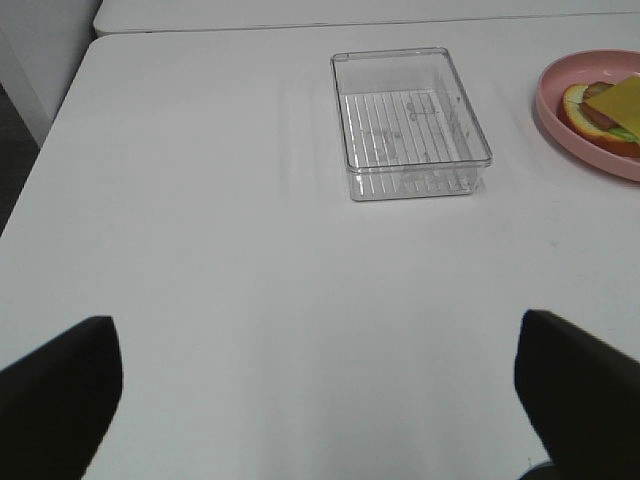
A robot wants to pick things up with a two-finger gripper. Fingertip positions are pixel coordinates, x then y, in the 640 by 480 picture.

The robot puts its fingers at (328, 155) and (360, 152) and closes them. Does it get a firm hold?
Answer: Yes

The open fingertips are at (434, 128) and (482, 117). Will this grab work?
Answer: Yes

